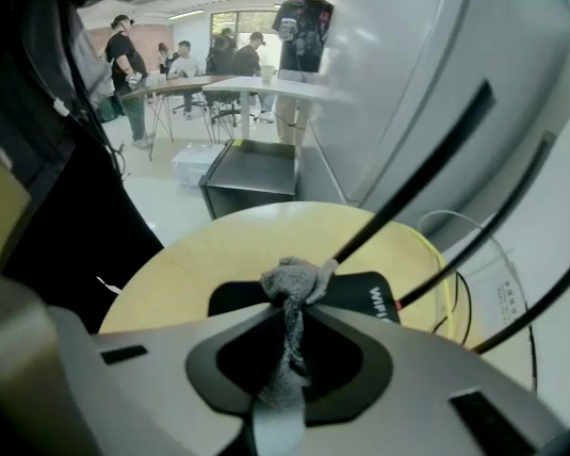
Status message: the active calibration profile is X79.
- Point (294, 168) — depth? Tell me briefly.
- Around 715 mm.
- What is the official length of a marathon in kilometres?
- 42.195 kilometres
- Depth to the spot at (296, 275), please. Tell me briefly.
- Looks like 104 mm.
- How far apart are the spot at (296, 275) and point (407, 123) in real space, point to point? Tell me briefly.
- Estimated: 280 mm.
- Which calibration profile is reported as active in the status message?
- The active calibration profile is X79.
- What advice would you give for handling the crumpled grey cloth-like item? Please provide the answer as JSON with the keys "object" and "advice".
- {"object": "crumpled grey cloth-like item", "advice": "Grip it gently but securely, and lift it slowly so that it does not snag on nearby cables."}
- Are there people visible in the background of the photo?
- Yes, several people are visible in the background.
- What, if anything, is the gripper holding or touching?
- The gripper appears to be touching a crumpled grey item that resembles cloth.
